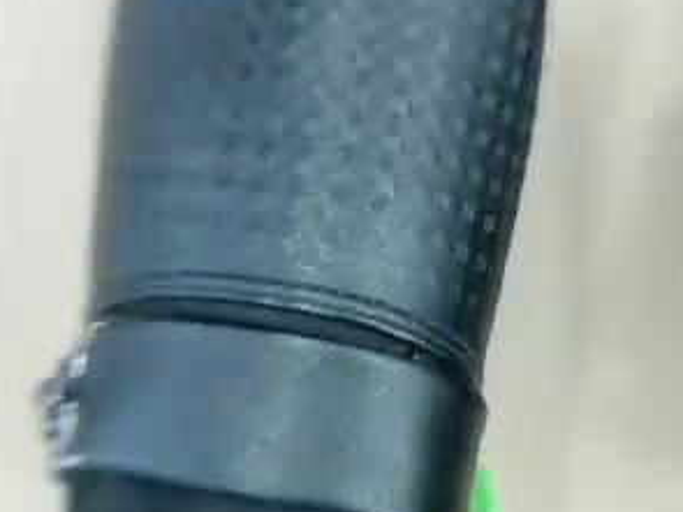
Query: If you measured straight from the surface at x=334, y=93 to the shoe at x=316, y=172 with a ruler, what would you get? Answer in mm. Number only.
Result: 12
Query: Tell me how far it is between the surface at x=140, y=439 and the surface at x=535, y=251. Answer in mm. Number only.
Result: 159
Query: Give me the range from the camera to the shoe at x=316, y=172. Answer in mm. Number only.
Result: 122
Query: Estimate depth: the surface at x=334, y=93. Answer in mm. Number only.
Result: 123
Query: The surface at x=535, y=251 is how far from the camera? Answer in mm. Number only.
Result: 247
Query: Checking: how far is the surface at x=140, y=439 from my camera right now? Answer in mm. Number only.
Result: 117
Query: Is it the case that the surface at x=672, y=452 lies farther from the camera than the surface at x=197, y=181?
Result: Yes.
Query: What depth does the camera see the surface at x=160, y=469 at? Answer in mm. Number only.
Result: 115
